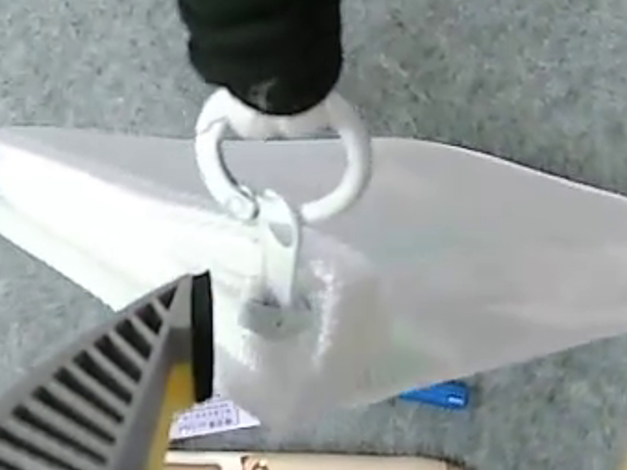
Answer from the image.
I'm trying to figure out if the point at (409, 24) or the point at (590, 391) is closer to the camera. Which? point at (590, 391)
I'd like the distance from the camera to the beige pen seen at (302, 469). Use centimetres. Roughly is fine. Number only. 31
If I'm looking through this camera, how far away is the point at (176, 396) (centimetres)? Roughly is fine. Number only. 11
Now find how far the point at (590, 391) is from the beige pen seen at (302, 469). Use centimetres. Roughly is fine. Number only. 11
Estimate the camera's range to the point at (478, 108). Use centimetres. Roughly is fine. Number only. 34
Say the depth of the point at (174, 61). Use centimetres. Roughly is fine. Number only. 37
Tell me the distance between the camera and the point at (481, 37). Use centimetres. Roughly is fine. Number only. 35
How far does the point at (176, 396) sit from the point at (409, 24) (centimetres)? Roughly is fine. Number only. 28
